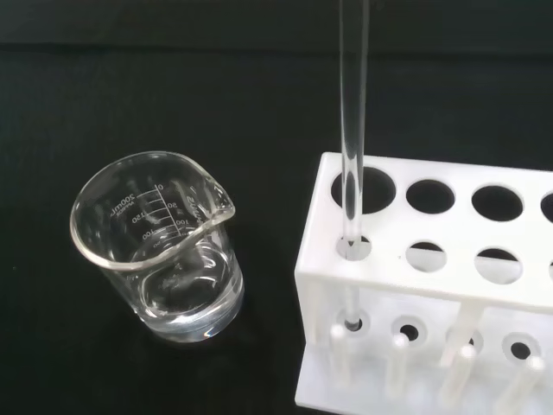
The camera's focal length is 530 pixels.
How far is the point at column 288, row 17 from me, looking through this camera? 48.2 cm.
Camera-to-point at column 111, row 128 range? 42.0 cm.
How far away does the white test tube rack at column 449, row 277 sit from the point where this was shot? 21.6 cm.
